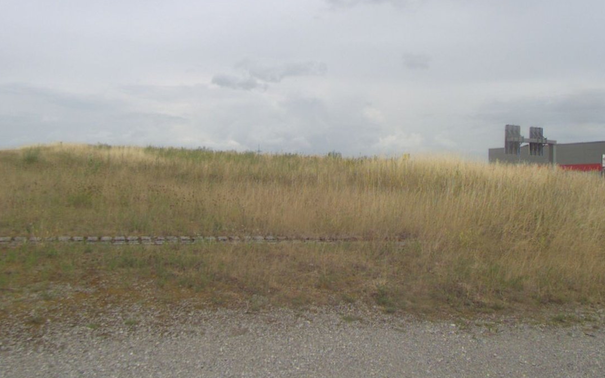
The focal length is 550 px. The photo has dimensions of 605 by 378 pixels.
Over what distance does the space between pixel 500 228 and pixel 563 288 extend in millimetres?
2127

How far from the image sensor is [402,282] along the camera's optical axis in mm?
6659

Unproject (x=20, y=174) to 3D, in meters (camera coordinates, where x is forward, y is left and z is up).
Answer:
(18.17, 9.30, 0.47)

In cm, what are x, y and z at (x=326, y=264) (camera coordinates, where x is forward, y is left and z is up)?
(687, -31, -91)

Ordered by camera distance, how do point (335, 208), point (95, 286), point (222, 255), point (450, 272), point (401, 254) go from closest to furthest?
point (95, 286), point (222, 255), point (450, 272), point (401, 254), point (335, 208)

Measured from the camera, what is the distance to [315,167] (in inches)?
815

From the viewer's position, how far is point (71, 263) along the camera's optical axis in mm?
5886

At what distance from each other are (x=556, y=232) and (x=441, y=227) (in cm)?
201

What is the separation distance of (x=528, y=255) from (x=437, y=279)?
8.12ft

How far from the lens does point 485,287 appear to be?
689 centimetres

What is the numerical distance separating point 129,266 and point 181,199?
5892 mm

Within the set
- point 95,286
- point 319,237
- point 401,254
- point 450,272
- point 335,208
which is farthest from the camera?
point 335,208

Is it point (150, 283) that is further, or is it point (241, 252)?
point (241, 252)

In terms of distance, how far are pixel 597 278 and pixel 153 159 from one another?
61.3ft

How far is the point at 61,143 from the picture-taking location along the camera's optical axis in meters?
41.0

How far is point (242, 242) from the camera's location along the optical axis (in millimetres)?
7442

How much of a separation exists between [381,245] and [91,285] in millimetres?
4131

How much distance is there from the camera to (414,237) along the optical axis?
8665mm

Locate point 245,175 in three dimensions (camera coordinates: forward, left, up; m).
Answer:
(19.01, 1.97, 0.44)

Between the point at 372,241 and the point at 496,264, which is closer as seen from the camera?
the point at 496,264

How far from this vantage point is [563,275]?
790 cm

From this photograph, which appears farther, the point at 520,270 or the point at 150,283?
the point at 520,270

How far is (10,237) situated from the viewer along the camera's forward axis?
7.99 metres
